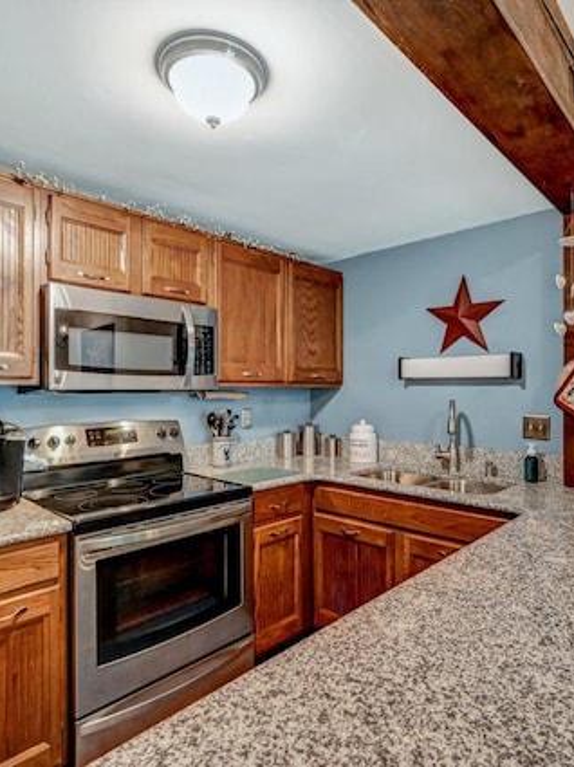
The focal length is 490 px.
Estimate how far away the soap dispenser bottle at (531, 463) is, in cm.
245.3
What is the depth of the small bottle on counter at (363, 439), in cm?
305.5
